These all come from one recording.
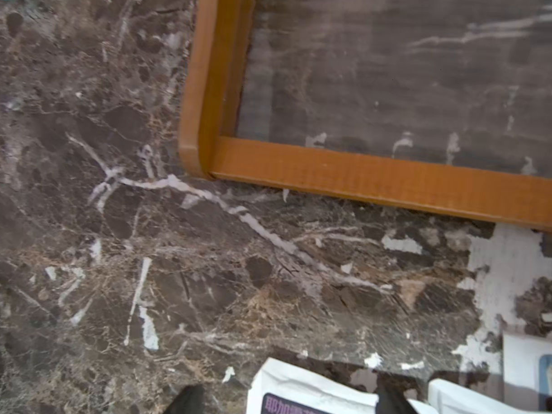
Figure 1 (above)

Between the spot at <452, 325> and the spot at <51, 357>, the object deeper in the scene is the spot at <51, 357>.
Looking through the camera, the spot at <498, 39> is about 15.6 centimeters away.
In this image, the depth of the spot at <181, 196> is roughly 19.4 centimeters.
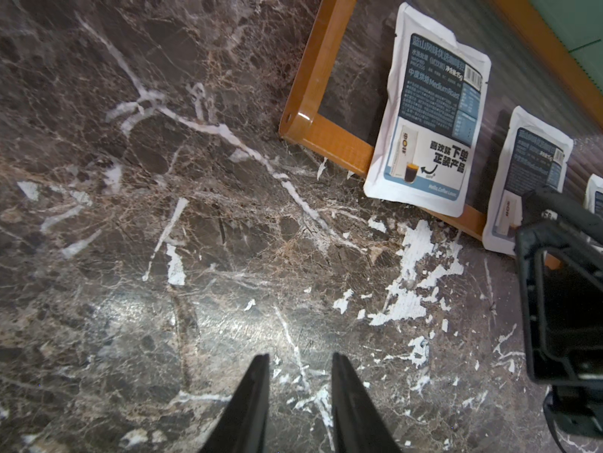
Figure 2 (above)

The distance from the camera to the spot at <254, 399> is 7.2 centimeters.
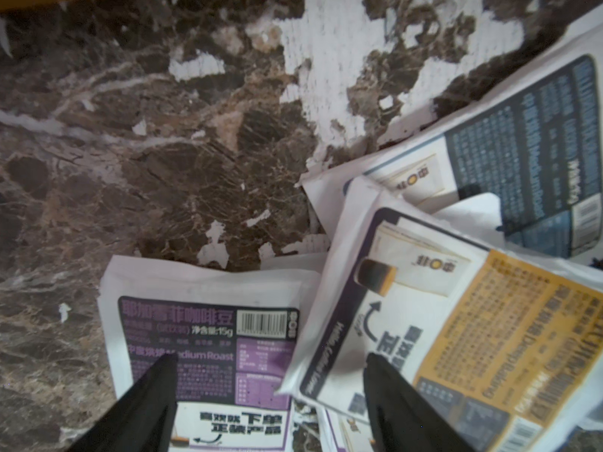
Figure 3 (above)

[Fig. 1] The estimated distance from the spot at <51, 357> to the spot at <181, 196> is 14.1 centimeters.
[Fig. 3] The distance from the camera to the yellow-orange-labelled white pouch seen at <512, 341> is 11.0 centimeters.
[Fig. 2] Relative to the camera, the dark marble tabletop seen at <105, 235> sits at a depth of 15.1 centimeters.
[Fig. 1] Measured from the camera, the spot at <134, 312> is 19.6 centimeters away.
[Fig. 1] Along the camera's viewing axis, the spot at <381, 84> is 16.9 centimeters out.
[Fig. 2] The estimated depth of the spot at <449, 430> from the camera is 29.7 centimeters.
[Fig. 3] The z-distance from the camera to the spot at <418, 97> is 10.7 centimeters.
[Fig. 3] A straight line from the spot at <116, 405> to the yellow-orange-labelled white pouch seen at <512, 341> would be 14.0 centimeters long.
